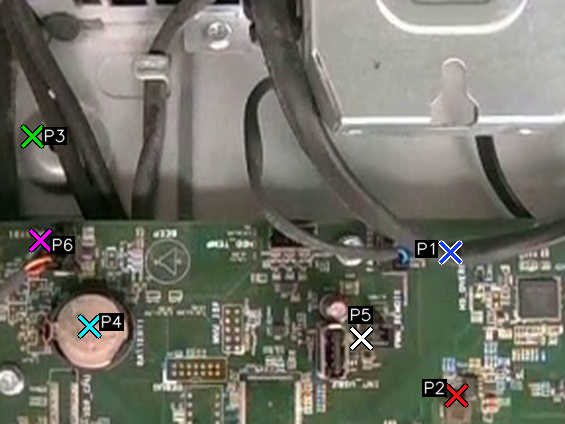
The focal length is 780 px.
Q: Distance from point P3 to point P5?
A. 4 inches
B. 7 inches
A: A
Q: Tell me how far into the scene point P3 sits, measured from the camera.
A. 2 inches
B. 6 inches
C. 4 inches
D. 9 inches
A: D
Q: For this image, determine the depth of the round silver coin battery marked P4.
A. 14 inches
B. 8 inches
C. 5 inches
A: B
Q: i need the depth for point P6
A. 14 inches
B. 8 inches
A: B
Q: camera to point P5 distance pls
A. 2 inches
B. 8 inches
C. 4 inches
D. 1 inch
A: B
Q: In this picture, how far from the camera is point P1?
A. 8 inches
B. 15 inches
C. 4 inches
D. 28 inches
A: A
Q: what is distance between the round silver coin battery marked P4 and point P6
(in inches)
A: 1 inch
